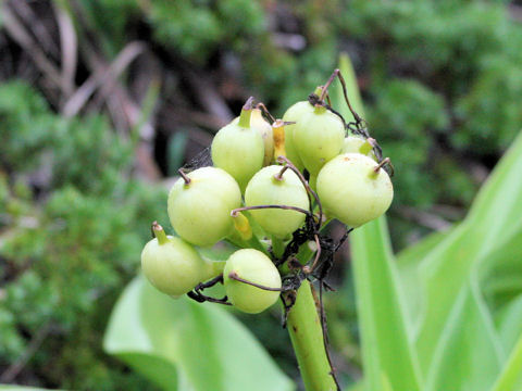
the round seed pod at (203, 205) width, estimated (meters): 0.011
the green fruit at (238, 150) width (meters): 0.008
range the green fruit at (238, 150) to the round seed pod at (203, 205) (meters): 0.011
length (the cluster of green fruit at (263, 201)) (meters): 0.036
